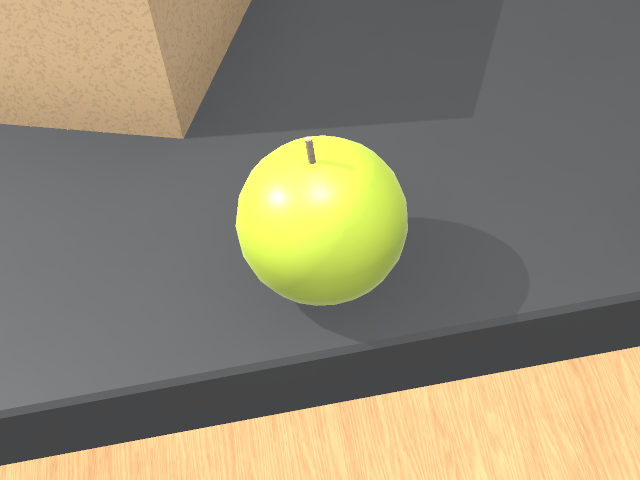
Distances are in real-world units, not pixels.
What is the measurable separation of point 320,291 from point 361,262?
0.058 ft

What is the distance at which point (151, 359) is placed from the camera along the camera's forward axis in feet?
1.45

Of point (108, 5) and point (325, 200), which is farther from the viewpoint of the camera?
point (108, 5)

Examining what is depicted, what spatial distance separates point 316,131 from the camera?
1.697 ft

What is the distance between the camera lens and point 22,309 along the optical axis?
18.33 inches

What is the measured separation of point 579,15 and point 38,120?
9.47 inches

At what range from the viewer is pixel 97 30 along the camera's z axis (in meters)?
0.49

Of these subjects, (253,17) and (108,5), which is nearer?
(108,5)

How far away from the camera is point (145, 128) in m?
0.53

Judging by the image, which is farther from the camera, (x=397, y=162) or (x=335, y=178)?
(x=397, y=162)

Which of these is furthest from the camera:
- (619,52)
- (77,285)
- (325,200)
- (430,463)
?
(430,463)

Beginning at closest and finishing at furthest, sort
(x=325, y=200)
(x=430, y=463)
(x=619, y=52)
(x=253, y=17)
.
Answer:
1. (x=325, y=200)
2. (x=619, y=52)
3. (x=253, y=17)
4. (x=430, y=463)

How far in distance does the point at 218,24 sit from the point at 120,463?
765 mm

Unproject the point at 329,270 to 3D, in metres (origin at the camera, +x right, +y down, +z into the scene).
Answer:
(0.003, 0.010, 0.415)

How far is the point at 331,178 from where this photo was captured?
415mm

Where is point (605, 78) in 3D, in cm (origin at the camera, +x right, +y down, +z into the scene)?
(11.8, -6.7, 51.9)

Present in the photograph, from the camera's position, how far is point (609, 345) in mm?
451

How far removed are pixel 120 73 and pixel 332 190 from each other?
0.447ft

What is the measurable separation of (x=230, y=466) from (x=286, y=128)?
745 millimetres

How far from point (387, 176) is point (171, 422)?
11.7 cm

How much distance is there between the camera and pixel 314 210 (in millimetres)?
410

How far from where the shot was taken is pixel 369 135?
0.51 meters

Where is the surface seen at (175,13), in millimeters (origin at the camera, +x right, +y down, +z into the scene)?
(-58, -91, 503)
